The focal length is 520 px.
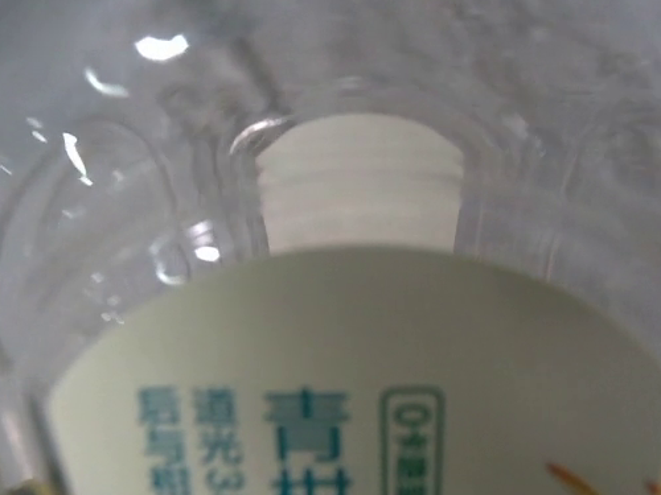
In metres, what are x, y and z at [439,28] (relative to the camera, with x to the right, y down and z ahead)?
(0.077, -0.155, 0.360)

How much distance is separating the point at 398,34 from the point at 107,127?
19.8 cm

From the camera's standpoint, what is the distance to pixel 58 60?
13.03 inches

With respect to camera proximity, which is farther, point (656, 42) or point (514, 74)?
point (656, 42)

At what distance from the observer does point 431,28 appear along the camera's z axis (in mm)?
359

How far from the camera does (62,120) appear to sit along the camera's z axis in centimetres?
31.4

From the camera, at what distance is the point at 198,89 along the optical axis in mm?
329

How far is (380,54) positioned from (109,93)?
0.173 m

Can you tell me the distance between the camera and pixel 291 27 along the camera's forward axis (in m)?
0.352

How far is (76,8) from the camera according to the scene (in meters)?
0.347

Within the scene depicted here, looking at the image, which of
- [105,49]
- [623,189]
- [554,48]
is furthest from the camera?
[554,48]

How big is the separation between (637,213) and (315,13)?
0.250m

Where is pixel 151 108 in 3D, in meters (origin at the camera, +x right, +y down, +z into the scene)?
(-0.108, -0.084, 0.320)

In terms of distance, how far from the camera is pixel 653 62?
0.360 m

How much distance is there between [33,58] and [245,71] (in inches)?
5.03

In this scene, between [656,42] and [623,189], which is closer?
[623,189]

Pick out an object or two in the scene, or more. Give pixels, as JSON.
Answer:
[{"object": "pale label", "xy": [366, 386]}]

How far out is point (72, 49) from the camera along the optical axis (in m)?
0.334
